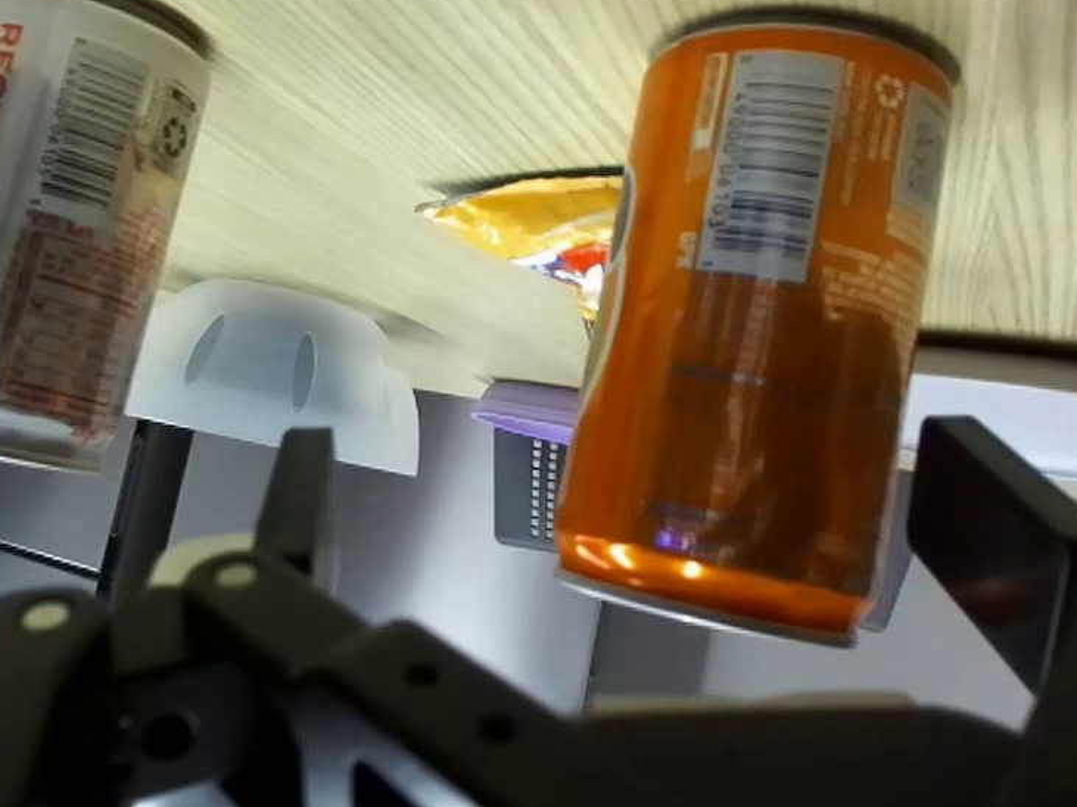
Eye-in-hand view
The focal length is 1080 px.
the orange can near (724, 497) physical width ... 4.8 centimetres
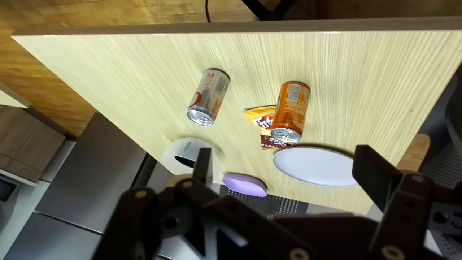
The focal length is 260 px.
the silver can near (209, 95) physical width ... 5.2 centimetres
